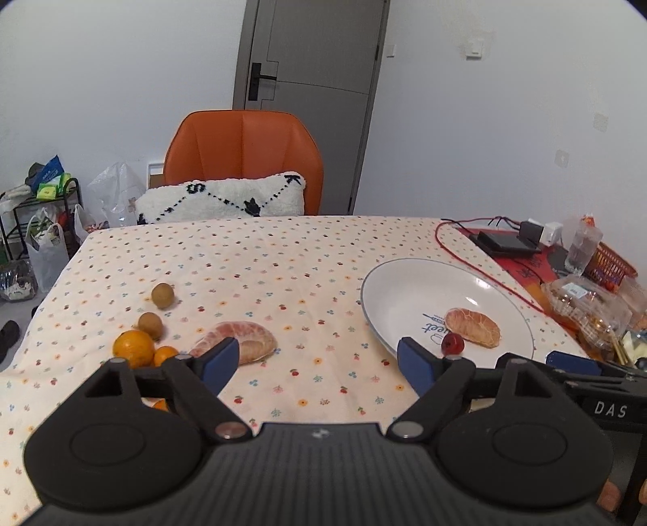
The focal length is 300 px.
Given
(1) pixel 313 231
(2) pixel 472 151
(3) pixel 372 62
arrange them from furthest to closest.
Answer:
1. (3) pixel 372 62
2. (2) pixel 472 151
3. (1) pixel 313 231

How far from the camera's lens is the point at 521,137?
841mm

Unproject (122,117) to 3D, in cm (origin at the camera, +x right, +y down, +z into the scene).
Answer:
(-115.1, -88.8, 131.0)

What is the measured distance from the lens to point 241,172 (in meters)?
0.88

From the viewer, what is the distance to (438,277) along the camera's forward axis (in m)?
0.38

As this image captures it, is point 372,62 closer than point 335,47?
No

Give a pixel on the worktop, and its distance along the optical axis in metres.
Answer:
(262, 276), 0.374 metres

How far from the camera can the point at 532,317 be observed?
0.37 metres

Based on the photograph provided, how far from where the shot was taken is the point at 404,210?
5.257 feet

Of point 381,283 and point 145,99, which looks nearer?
point 381,283

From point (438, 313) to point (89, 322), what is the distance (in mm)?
408

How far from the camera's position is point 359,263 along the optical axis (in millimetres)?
434

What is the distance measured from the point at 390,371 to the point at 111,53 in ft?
6.54

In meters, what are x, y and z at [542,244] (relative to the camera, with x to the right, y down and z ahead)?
(0.624, -0.071, 0.671)

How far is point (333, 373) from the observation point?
261 millimetres

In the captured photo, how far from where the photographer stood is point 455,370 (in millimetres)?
88

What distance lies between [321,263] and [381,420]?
0.24 metres

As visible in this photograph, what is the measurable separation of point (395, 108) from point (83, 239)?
1.99 meters
